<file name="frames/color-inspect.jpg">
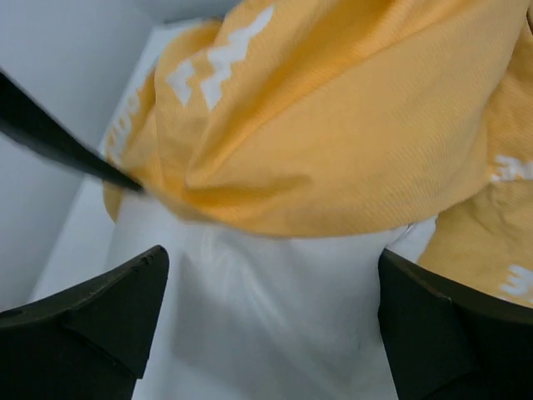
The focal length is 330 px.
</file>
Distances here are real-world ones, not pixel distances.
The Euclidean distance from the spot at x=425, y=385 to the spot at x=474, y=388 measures 24 mm.
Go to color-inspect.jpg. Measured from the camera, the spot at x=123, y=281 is 104 mm away.
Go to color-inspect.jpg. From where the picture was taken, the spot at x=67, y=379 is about 75 mm away.
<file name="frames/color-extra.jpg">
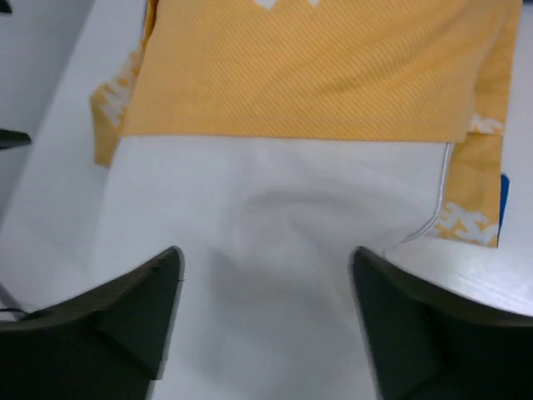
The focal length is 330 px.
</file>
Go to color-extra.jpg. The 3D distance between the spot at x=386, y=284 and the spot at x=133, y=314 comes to 79 mm.
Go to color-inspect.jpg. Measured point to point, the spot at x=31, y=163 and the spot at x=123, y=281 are 571 mm apart.
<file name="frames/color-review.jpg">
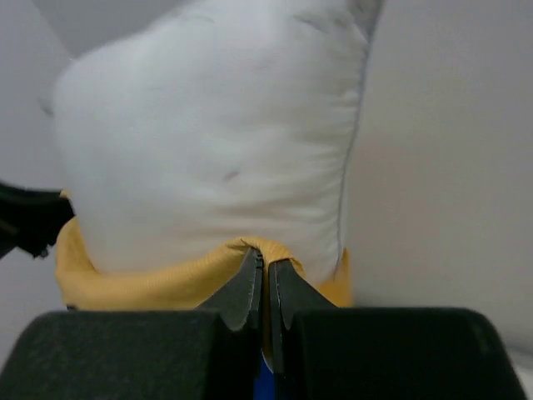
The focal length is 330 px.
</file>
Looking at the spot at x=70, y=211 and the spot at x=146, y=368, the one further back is the spot at x=70, y=211.
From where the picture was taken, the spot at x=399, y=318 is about 34 mm away.
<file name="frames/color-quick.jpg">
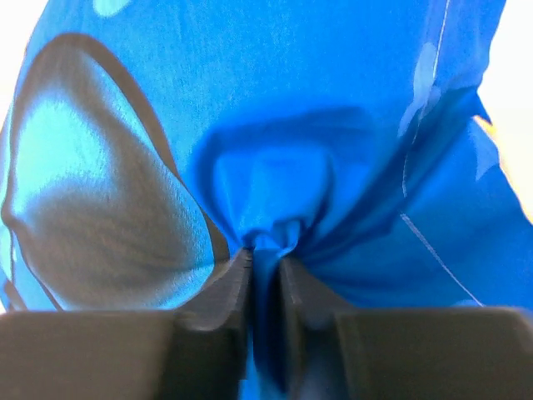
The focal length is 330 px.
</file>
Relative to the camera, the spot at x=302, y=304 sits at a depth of 80 mm.
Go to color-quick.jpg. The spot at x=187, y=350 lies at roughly 42 mm from the camera.
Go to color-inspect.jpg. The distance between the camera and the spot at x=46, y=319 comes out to 70 mm.
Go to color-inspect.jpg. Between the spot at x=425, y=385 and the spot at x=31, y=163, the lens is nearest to the spot at x=425, y=385.
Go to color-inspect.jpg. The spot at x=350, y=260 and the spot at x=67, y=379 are 95 mm apart.
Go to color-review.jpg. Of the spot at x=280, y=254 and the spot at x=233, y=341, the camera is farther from the spot at x=280, y=254.
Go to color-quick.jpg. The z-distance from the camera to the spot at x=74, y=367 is 31 mm.
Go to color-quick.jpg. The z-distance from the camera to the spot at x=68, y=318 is 34 mm.
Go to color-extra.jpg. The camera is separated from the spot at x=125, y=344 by 91 mm.
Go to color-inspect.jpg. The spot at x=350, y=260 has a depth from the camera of 127 mm.
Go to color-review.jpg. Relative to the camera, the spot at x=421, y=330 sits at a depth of 33 mm.
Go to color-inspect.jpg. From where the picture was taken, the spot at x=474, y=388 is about 72 mm away.
